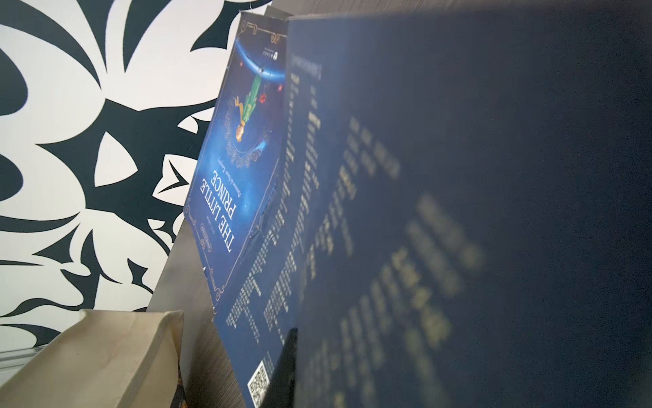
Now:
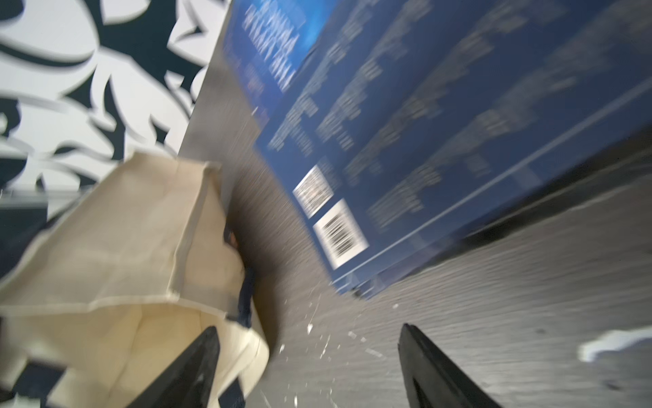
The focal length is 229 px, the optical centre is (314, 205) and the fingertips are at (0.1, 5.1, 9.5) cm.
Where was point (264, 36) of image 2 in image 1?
[213, 202]
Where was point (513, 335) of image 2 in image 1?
out of view
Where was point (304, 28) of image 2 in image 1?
[239, 199]
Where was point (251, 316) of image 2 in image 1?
out of view
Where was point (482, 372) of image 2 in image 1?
out of view
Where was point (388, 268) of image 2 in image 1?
out of view
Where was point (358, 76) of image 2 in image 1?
[284, 266]
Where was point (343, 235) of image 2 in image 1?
out of view
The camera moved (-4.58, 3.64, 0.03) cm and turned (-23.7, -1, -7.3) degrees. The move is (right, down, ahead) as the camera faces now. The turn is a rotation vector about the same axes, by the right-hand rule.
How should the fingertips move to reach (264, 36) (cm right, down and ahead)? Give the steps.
In image 1: (213, 202)
Lens distortion: small, but non-square pixels can throw off triangulation
Estimated depth: about 21.0 cm
Right of the camera: about -4.6 cm
Down from the camera: about -14.5 cm
Offset = (right, down, depth) - fingertips = (-4.6, -14.5, 21.0) - (0.1, 5.1, 9.5) = (-4.7, -19.6, 11.5) cm
If I closed now, would that point be between the fingertips? no
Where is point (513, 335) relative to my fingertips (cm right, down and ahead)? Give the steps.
In image 1: out of view, so can't triangulate
Estimated depth: about 13.8 cm
Right of the camera: about 12.1 cm
Down from the camera: about 7.3 cm
Offset = (right, down, depth) - fingertips = (12.1, 7.3, 13.8) - (0.1, 5.1, 9.5) = (12.0, 2.2, 4.3) cm
If I closed now, would that point be between the fingertips? no
